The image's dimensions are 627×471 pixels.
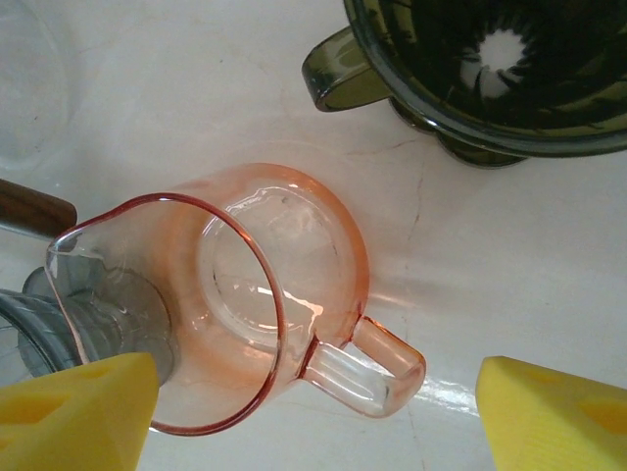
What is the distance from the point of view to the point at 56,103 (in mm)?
226

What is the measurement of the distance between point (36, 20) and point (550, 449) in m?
0.305

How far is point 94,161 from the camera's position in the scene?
222mm

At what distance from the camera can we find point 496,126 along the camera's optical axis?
9.4cm

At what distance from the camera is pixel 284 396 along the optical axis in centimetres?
20.3

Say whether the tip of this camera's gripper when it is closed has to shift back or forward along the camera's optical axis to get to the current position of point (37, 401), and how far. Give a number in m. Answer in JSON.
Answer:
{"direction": "back", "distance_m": 0.023}

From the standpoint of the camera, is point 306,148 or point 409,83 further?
point 306,148

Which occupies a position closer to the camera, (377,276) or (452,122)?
(452,122)

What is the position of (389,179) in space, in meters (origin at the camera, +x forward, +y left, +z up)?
(0.178, -0.036, 0.026)

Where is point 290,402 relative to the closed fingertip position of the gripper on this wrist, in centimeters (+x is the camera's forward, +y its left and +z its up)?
(10.8, 1.2, -5.4)

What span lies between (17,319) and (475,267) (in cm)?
17.9

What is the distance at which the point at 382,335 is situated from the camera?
15.1cm

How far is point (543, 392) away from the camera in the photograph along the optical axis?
0.071m

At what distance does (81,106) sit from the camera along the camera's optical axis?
0.222 meters

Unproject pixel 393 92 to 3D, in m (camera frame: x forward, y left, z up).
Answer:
(0.096, -0.021, 0.036)

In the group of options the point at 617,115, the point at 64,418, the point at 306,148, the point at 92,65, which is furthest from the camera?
the point at 92,65

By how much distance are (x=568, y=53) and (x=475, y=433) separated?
0.539 feet

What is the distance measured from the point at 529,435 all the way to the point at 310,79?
10.4 centimetres

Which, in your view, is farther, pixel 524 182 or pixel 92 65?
pixel 92 65

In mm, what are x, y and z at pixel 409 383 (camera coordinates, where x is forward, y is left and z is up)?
(125, -32, -48)

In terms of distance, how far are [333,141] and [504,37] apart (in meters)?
0.083

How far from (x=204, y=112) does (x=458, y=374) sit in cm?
18.0

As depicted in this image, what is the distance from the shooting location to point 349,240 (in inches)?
7.29

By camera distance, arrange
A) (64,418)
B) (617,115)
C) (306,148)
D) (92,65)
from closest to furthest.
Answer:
(64,418), (617,115), (306,148), (92,65)

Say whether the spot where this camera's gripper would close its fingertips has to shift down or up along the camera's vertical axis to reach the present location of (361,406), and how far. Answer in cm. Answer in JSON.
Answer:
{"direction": "down", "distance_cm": 1.9}

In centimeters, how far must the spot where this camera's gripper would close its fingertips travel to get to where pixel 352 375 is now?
2.8

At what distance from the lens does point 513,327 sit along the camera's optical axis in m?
0.169
